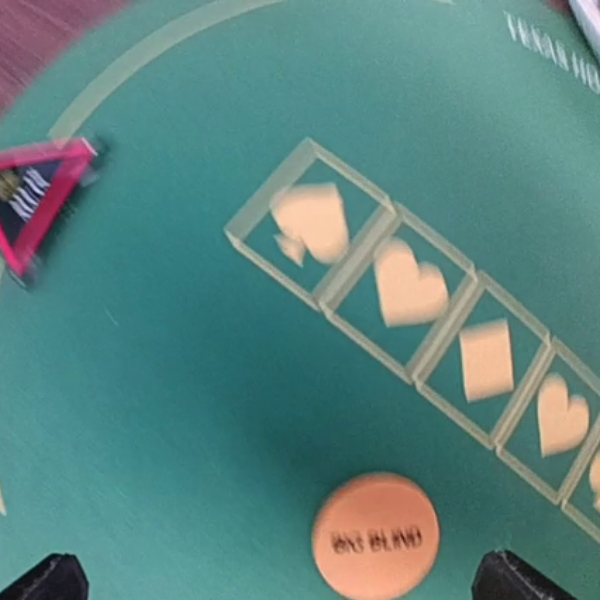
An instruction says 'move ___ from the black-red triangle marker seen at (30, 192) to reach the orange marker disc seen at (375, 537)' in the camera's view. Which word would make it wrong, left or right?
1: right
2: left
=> 2
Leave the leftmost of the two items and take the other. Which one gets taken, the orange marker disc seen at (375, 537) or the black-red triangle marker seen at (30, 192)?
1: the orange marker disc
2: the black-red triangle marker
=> 1
